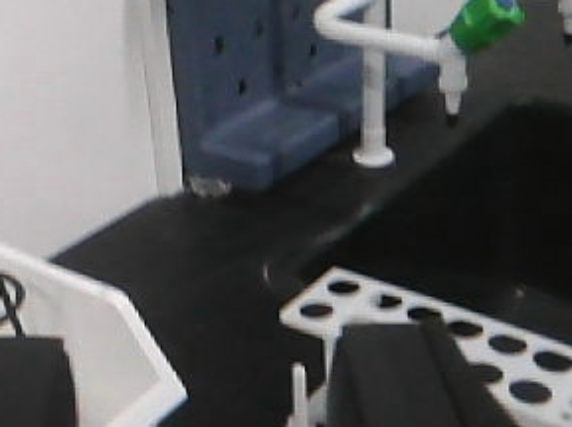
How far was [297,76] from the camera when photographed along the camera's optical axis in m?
1.139

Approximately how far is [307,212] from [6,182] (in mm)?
297

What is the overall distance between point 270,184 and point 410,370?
0.887m

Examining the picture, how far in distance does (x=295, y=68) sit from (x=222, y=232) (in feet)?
0.901

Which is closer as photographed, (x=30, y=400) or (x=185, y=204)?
(x=30, y=400)

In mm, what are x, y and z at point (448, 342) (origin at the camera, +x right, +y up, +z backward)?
(18, -15, -114)

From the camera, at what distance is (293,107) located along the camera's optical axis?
3.559 feet

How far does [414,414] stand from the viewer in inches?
3.93

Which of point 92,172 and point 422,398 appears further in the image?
point 92,172

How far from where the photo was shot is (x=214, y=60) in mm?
1006

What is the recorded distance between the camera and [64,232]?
933 mm

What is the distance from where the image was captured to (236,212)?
0.981 meters

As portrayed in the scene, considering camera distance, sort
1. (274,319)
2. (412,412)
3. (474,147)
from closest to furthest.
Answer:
(412,412)
(274,319)
(474,147)

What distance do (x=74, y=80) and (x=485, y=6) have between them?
0.375 meters

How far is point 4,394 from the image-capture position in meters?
0.104

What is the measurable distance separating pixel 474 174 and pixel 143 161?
0.382 m

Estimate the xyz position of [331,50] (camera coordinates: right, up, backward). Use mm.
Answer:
(58, 198, -1184)

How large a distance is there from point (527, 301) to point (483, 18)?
20.24 inches

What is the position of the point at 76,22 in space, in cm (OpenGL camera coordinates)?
(-19.1, 17.5, -87.5)

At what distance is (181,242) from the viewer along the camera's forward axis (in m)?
0.933

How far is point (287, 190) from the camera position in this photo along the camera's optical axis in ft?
3.335

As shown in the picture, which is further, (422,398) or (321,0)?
(321,0)

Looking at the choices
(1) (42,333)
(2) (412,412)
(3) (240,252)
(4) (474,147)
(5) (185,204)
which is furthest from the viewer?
(4) (474,147)
